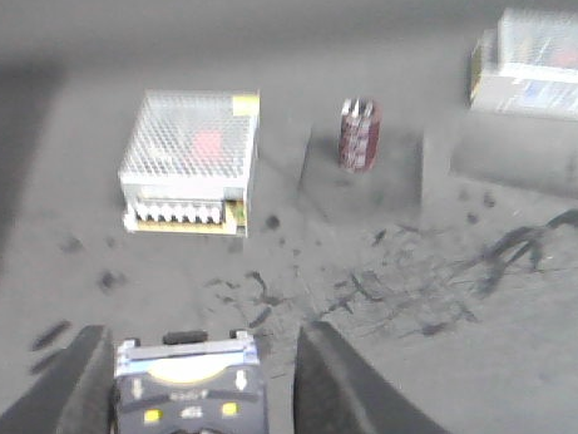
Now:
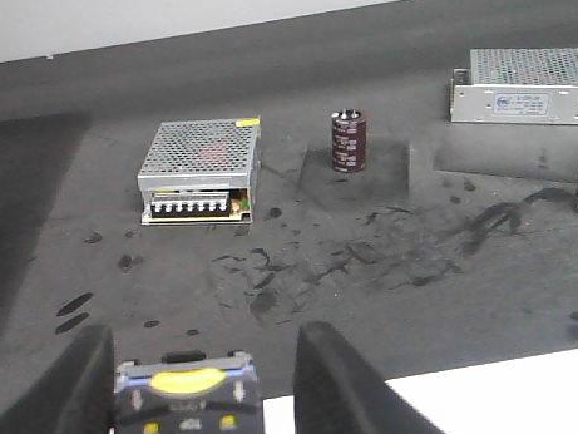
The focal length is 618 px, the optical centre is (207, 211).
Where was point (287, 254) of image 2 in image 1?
[286, 281]
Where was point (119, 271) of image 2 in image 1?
[100, 293]
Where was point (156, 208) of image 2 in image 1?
[142, 216]
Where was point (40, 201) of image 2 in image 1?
[12, 189]
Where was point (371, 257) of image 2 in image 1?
[378, 293]
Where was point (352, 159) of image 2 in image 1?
[361, 159]
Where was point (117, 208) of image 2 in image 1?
[97, 206]
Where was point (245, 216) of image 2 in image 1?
[239, 229]
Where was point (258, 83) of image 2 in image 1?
[257, 37]
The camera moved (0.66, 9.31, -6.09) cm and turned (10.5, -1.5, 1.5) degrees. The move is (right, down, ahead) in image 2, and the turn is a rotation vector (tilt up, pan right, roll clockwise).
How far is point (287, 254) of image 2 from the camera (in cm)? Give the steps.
Match in image 1: (286, 281)
Lens distortion: small
Corrected for the turn = (286, 281) rotated by (-10.5, 1.5, -1.5) degrees = (309, 398)
Disparity in y = 398 - 254 = 144 px
Pixels from centre = 398 - 211 = 187 px
Depth = (focal length * move down - pixels from centre * move ahead) / disparity = (618 * 9.31 - 187 * (-6.09)) / 144 = (5753.58 - (-1138.83)) / 144 = 6892.41 / 144 = 47.9 cm
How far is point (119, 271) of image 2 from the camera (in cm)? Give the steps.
Match in image 1: (100, 293)
Lens distortion: small
Corrected for the turn = (100, 293) rotated by (-10.5, 1.5, -1.5) degrees = (116, 415)
Disparity in y = 415 - 271 = 144 px
Pixels from centre = 415 - 211 = 204 px
Depth = (focal length * move down - pixels from centre * move ahead) / disparity = (618 * 9.31 - 204 * (-6.09)) / 144 = (5753.58 - (-1242.36)) / 144 = 6995.94 / 144 = 48.6 cm
